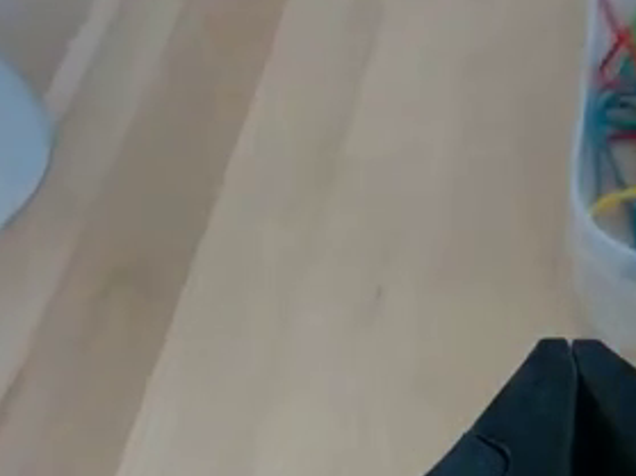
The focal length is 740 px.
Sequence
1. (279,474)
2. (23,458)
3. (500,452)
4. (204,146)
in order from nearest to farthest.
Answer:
1. (500,452)
2. (279,474)
3. (23,458)
4. (204,146)

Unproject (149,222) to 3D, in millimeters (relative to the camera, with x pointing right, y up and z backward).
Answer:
(-64, 6, -314)

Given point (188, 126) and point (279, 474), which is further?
point (188, 126)

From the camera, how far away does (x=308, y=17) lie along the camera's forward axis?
1.152 feet

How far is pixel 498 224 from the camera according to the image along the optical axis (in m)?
0.280

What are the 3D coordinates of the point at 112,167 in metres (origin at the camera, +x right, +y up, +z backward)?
(-0.082, 0.029, -0.331)

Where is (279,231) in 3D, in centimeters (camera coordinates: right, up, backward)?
(-1.4, 0.3, -29.9)

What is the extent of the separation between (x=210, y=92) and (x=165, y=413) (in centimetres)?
14.2

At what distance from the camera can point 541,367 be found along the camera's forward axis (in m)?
0.090

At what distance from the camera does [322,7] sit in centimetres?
35.3

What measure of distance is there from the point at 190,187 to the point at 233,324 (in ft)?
0.215

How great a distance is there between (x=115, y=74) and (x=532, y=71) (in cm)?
18.6

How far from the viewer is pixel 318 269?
0.287m

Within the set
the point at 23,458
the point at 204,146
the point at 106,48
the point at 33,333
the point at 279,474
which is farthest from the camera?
the point at 106,48

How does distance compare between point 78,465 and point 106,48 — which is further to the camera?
point 106,48

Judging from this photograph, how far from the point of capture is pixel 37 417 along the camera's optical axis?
0.928 feet

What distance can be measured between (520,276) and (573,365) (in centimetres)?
18.2

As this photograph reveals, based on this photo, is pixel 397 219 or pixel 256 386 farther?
pixel 397 219

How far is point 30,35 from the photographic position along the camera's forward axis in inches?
14.91

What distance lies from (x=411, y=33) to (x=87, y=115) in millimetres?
145

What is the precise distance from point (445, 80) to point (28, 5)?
207 millimetres

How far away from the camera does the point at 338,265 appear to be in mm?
286

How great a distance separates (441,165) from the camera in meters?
0.298
